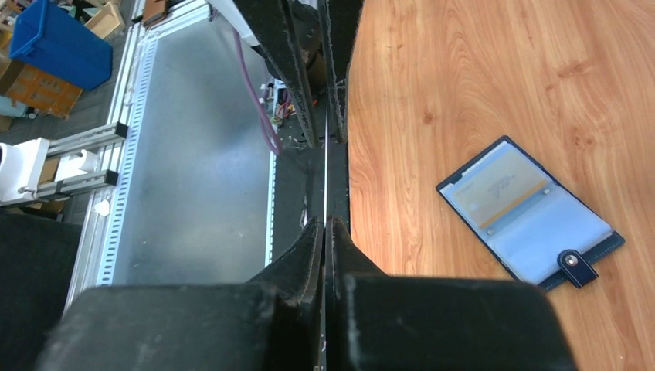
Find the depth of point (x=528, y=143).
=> Roughly 38.3 cm.
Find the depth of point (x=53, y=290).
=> Roughly 85.4 cm.
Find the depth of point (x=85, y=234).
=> Roughly 68.5 cm.
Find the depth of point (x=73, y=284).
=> Roughly 65.6 cm.
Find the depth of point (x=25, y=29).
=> Roughly 218.8 cm.
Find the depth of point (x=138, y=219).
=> Roughly 63.0 cm.
